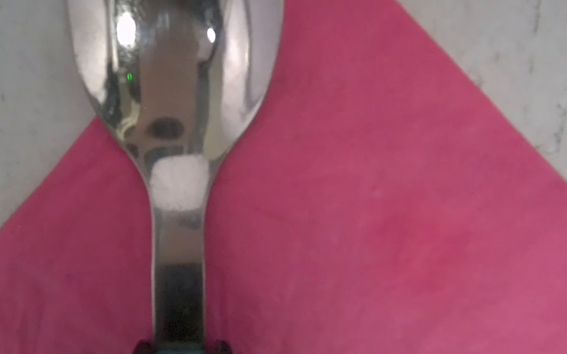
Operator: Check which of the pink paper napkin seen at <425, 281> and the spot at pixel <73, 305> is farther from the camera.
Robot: The pink paper napkin seen at <425, 281> is further away.
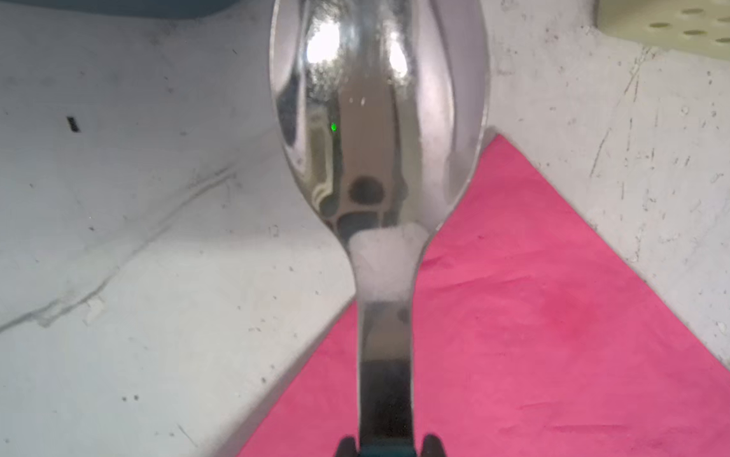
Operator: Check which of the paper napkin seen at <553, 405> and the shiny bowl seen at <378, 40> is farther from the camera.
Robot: The paper napkin is further away.
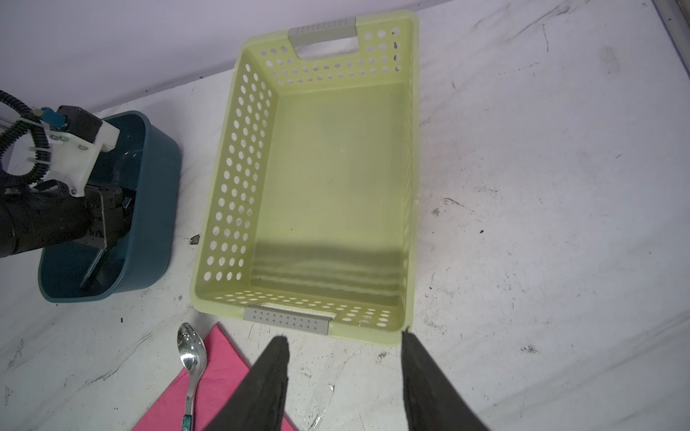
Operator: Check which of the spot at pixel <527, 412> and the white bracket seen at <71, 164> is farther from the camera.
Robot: The white bracket seen at <71, 164> is further away.
